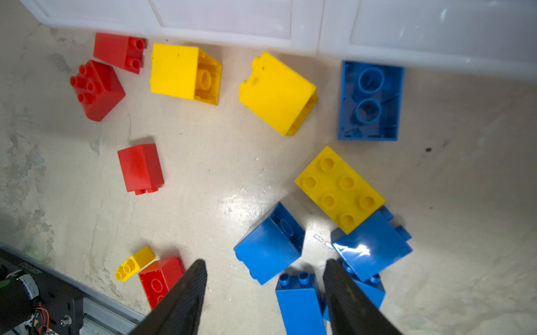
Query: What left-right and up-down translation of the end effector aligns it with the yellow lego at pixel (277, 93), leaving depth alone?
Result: Needs 0.2 inches right and 2.9 inches up to point at the yellow lego at pixel (277, 93).
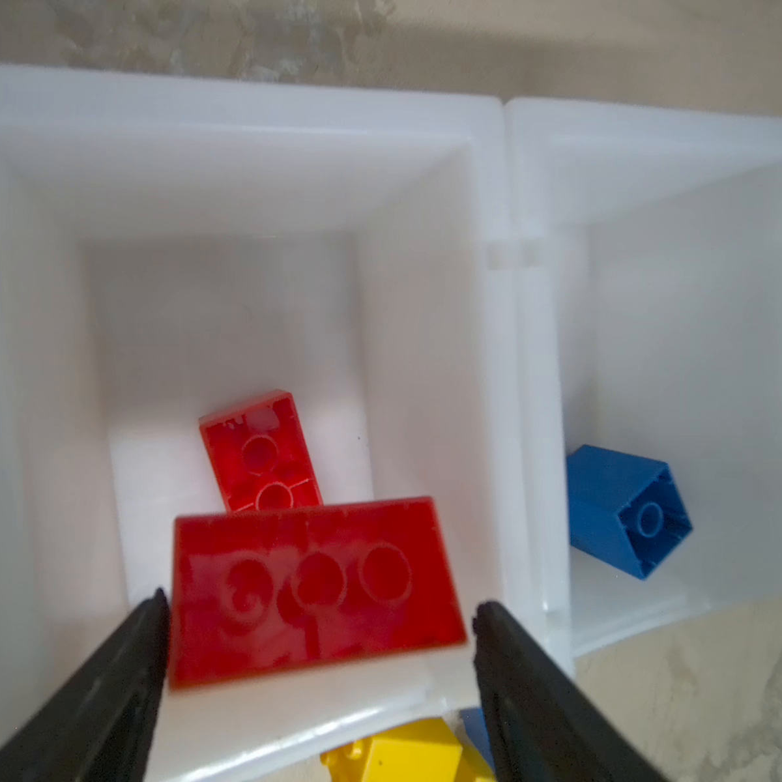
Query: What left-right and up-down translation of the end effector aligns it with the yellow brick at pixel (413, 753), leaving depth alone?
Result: Needs 1.2 inches right and 3.7 inches down to point at the yellow brick at pixel (413, 753).
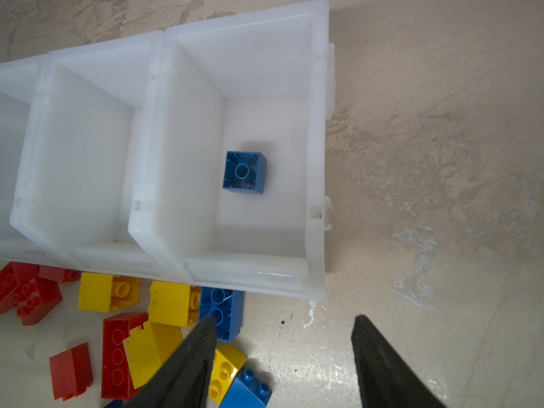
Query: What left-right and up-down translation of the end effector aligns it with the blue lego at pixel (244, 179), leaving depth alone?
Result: Needs 1.4 inches left and 0.6 inches up to point at the blue lego at pixel (244, 179).
